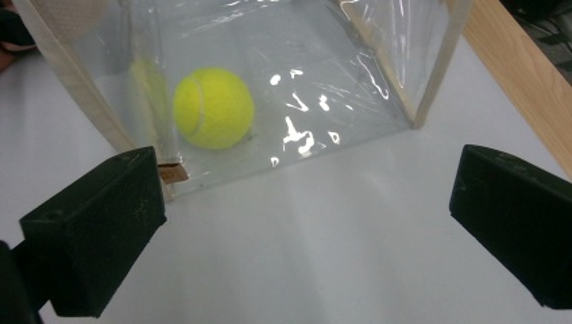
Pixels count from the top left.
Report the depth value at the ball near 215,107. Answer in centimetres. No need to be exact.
22 centimetres

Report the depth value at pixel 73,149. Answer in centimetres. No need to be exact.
27 centimetres

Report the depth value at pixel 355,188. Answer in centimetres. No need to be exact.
26 centimetres

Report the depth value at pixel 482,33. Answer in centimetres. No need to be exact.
36 centimetres

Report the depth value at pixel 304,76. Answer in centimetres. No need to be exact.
30 centimetres

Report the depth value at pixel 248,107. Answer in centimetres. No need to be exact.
24 centimetres

